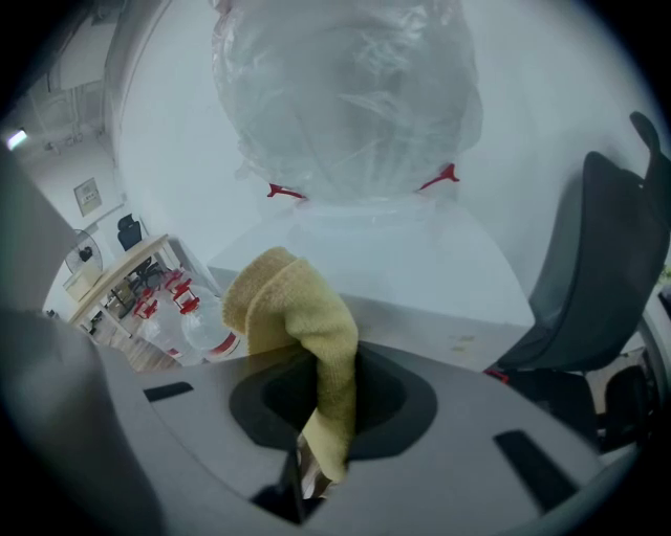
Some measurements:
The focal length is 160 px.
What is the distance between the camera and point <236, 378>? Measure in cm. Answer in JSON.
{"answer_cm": 5.4}
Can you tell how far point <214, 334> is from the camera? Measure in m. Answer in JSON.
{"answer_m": 0.636}
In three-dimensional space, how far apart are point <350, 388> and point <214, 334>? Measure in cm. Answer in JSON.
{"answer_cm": 87.4}
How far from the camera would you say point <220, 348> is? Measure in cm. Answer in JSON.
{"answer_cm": 66.2}
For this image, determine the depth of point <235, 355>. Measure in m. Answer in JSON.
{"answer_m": 0.736}
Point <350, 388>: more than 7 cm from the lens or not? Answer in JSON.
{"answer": true}
